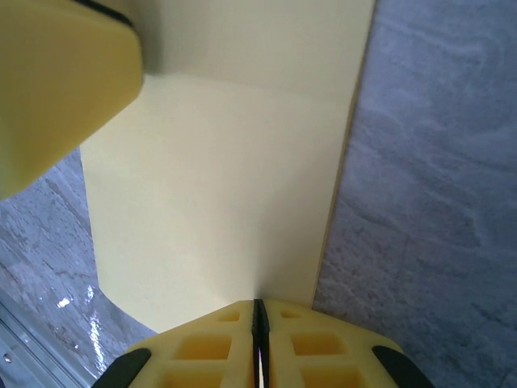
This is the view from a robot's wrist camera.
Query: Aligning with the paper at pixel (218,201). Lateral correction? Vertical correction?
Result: Left by 1.3 centimetres, up by 3.2 centimetres
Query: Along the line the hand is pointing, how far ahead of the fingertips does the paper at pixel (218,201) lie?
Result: 1.0 centimetres
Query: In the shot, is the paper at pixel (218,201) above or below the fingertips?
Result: Above
